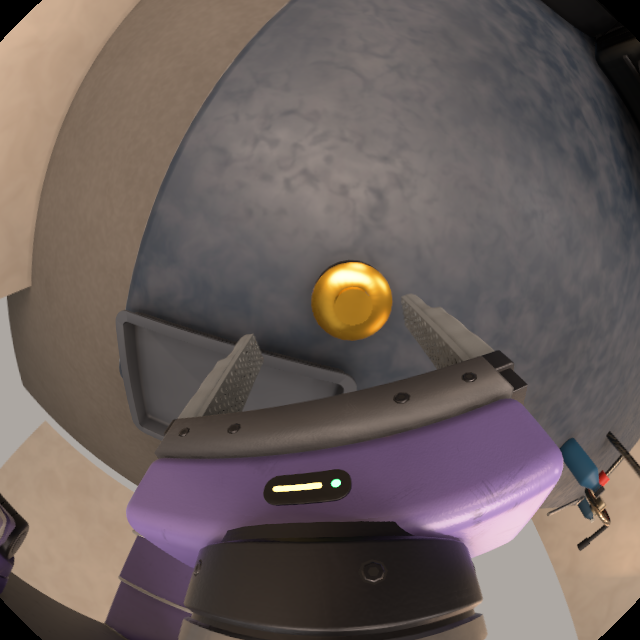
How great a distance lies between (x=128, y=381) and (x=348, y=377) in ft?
1.11

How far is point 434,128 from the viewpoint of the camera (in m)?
0.22

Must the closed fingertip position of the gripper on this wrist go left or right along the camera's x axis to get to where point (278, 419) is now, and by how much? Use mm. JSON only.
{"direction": "left", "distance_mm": 19}

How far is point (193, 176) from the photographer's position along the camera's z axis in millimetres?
245

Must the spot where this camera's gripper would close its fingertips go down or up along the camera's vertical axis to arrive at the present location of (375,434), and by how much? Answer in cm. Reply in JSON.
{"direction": "down", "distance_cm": 2.0}

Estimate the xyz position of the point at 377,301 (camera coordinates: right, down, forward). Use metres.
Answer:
(0.062, -0.020, 0.268)

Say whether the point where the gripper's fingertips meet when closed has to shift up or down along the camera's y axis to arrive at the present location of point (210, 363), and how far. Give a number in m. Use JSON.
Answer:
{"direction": "down", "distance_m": 0.053}

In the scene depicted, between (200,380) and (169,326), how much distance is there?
0.10 m

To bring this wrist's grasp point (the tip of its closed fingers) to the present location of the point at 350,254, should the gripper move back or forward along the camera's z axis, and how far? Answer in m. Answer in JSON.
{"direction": "forward", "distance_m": 0.091}

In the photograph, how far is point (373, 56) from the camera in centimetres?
18.3

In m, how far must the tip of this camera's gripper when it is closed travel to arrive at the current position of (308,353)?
0.14

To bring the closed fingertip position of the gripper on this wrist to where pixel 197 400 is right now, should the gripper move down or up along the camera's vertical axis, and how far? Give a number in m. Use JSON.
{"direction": "down", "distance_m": 0.032}

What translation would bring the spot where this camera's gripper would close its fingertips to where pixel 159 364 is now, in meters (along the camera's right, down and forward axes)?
(-0.255, 0.061, 0.151)

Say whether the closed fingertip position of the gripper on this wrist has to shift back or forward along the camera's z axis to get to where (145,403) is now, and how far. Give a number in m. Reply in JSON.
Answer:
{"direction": "forward", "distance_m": 0.183}

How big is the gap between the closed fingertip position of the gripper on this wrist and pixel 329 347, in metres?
0.14

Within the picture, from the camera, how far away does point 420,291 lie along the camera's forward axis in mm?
289

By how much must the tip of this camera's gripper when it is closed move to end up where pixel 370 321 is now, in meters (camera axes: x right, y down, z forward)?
(0.049, -0.006, 0.091)

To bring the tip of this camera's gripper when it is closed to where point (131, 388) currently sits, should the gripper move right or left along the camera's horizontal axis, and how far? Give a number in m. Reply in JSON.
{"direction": "left", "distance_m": 0.310}

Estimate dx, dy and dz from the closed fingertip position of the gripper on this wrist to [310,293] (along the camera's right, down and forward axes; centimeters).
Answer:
(-1.8, -3.8, 10.9)

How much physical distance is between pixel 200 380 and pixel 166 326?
105 mm
